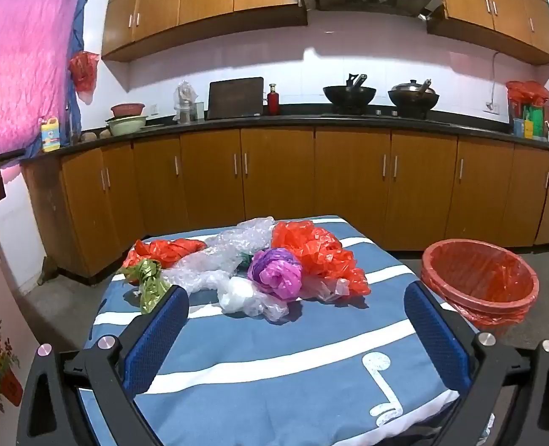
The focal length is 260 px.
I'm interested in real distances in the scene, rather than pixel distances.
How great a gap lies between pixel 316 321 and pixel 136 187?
156.9 cm

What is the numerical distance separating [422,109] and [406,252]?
33.61 inches

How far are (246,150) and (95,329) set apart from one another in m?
1.136

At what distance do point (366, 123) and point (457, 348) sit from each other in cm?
124.0

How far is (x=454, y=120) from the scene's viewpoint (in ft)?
4.682

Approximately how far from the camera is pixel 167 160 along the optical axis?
1.426 m

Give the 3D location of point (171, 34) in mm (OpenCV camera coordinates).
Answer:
(-775, -1318, 1392)

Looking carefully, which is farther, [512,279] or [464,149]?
[464,149]

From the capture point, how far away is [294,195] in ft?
4.397

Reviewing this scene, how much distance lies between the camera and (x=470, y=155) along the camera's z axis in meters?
1.040

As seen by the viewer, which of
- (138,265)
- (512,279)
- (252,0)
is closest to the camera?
(138,265)

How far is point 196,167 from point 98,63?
1.411m

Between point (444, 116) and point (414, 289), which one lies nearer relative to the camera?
point (414, 289)

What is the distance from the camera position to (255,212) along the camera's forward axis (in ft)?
4.668

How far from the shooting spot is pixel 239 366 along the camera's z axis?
274 millimetres

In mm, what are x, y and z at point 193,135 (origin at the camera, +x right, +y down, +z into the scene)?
(-455, -475, 1335)

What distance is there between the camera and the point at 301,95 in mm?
1639

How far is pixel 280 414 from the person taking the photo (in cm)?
21.1

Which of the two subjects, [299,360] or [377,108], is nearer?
[299,360]

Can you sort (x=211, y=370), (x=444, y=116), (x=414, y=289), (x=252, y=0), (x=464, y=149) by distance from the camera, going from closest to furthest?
(x=414, y=289) < (x=211, y=370) < (x=464, y=149) < (x=252, y=0) < (x=444, y=116)

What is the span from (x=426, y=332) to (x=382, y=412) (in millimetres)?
200

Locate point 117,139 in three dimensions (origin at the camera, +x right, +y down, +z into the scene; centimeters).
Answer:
(-95.9, -48.0, 130.1)

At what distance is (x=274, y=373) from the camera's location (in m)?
0.264
